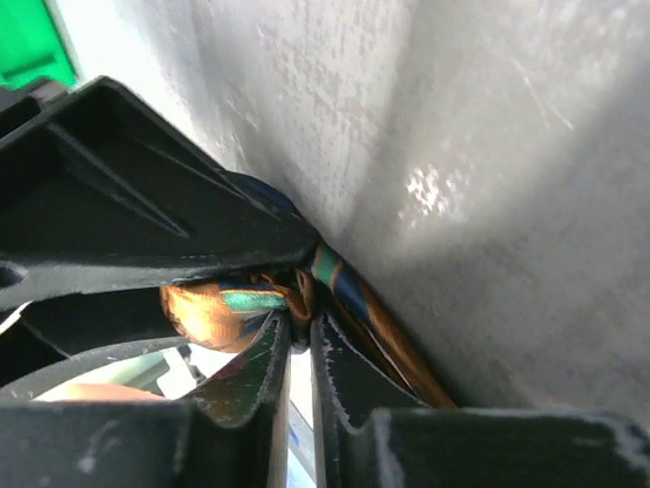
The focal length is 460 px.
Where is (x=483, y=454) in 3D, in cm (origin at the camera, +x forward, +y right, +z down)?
(3.3, 1.2, 1.5)

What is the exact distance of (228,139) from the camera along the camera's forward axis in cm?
16.3

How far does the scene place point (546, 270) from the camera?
0.074 m

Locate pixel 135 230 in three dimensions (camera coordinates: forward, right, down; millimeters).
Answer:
(121, -50, -4)

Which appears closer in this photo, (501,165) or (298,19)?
(501,165)

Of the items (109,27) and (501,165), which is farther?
(109,27)

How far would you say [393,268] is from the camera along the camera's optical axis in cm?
11.3

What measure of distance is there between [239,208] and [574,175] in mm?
92

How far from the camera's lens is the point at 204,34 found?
0.446 feet

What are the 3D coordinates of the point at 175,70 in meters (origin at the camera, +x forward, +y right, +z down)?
(0.174, -0.057, -0.066)

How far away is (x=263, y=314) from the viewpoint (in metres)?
0.136

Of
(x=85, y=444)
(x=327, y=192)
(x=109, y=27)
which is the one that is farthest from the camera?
(x=109, y=27)

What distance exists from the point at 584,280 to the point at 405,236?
0.040 metres

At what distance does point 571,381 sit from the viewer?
0.082 m

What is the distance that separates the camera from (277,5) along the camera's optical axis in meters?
0.098

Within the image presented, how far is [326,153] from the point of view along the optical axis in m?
0.112

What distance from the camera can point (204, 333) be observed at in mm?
138

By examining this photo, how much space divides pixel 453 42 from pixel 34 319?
147 mm

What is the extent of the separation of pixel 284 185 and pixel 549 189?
3.49 inches

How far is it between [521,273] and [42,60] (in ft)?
1.345

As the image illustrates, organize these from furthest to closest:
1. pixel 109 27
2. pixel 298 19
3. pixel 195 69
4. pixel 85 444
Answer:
pixel 109 27 > pixel 195 69 > pixel 298 19 > pixel 85 444

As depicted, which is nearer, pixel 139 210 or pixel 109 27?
pixel 139 210

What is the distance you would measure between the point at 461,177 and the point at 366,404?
42mm
